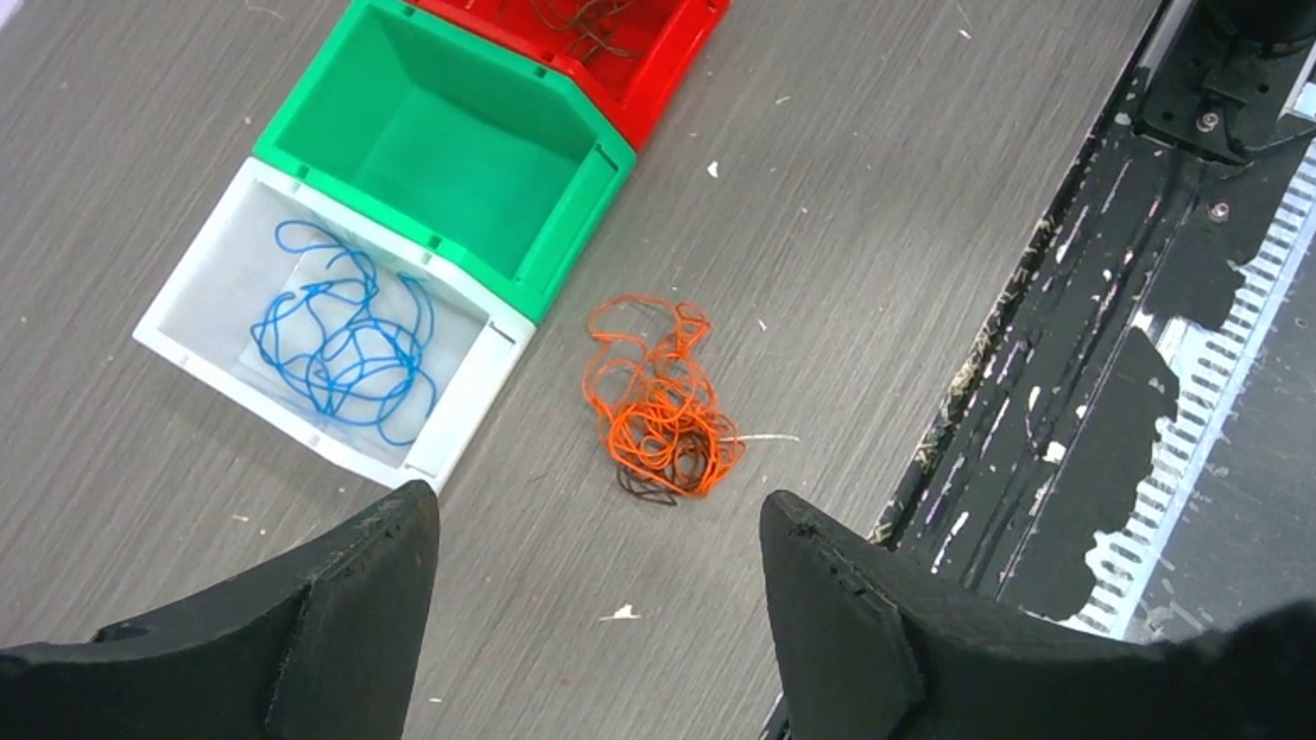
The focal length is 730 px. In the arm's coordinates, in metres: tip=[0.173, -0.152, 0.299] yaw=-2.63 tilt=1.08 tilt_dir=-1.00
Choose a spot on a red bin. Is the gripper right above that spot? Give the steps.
Red bin: at (620, 43)
Where the gripper would land: (652, 539)
Offset right in the picture ≈ -0.017 m
Offset up in the picture ≈ 0.324 m
Picture right, in the arm's axes = (cos(yaw), sin(yaw)) = (cos(-2.63), sin(-2.63)) = (-0.872, -0.490)
Picture up, in the arm's axes = (-sin(yaw), cos(yaw)) = (0.490, -0.872)
Move = offset right × picture right + offset up × picture up = -0.017 × (-0.872, -0.490) + 0.324 × (0.490, -0.872) = (0.174, -0.274) m
New position = tip + move = (0.173, -0.152) + (0.174, -0.274) = (0.347, -0.426) m
Distance to move = √(0.174² + (-0.274)²) = 0.325 m
Lined up (within 0.02 m)? 0.325 ≥ 0.02, so no
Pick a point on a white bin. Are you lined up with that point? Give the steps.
White bin: at (237, 271)
Where the gripper would land: (652, 539)
Offset right in the picture ≈ -0.237 m
Offset up in the picture ≈ 0.152 m
Picture right, in the arm's axes = (cos(yaw), sin(yaw)) = (cos(-2.63), sin(-2.63)) = (-0.872, -0.490)
Picture up, in the arm's axes = (-sin(yaw), cos(yaw)) = (0.490, -0.872)
Move = offset right × picture right + offset up × picture up = -0.237 × (-0.872, -0.490) + 0.152 × (0.490, -0.872) = (0.281, -0.016) m
New position = tip + move = (0.173, -0.152) + (0.281, -0.016) = (0.454, -0.168) m
Distance to move = √(0.281² + (-0.016)²) = 0.281 m
Lined up (within 0.02 m)? 0.281 ≥ 0.02, so no
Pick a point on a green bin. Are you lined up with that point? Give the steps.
Green bin: at (436, 130)
Where the gripper would land: (652, 539)
Offset right in the picture ≈ -0.139 m
Offset up in the picture ≈ 0.266 m
Picture right, in the arm's axes = (cos(yaw), sin(yaw)) = (cos(-2.63), sin(-2.63)) = (-0.872, -0.490)
Picture up, in the arm's axes = (-sin(yaw), cos(yaw)) = (0.490, -0.872)
Move = offset right × picture right + offset up × picture up = -0.139 × (-0.872, -0.490) + 0.266 × (0.490, -0.872) = (0.252, -0.164) m
New position = tip + move = (0.173, -0.152) + (0.252, -0.164) = (0.425, -0.316) m
Distance to move = √(0.252² + (-0.164)²) = 0.301 m
Lined up (within 0.02 m)? 0.301 ≥ 0.02, so no
